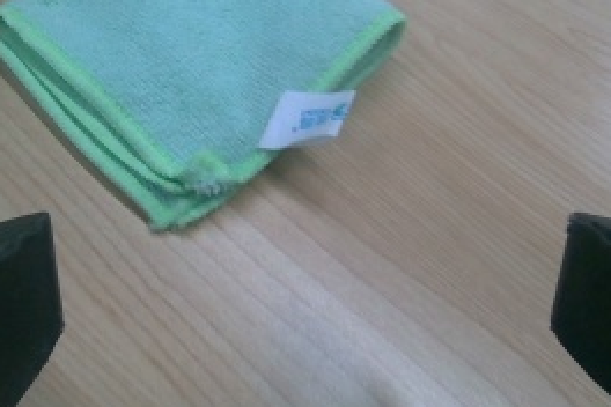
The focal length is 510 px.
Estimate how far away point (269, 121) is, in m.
0.18
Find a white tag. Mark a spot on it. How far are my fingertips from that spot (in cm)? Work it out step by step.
Where the fingertips would meet: at (300, 227), depth ~ 11.2 cm
White tag: at (311, 112), depth ~ 17.6 cm
Forward = object depth - fingertip depth = 17.6 - 11.2 = 6.4 cm
Right of the fingertips ~ 0.9 cm
Down from the fingertips ~ -3.7 cm
Distance = sqrt(forward**2 + right**2 + down**2) = sqrt(6.4**2 + 0.9**2 + (-3.7)**2) = 7.4 cm
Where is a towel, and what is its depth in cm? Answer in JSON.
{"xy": [197, 19], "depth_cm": 20.0}
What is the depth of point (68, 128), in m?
0.19
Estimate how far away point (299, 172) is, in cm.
18.7
